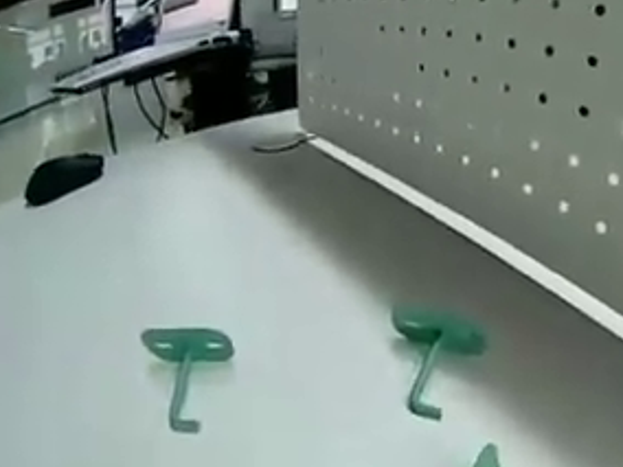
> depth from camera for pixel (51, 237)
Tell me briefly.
Pixel (51, 237) sits 36.8 centimeters from the camera.
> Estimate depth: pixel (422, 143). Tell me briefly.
The z-distance from the camera to pixel (422, 143) is 30.9 centimeters.
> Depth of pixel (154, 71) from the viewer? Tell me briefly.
Pixel (154, 71) lies at roughly 65.1 centimeters from the camera.
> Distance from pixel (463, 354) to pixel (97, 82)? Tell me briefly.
distance from pixel (97, 82) to pixel (463, 354) is roughly 59.2 centimeters
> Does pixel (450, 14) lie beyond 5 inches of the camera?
Yes
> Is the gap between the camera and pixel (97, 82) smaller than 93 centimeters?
Yes
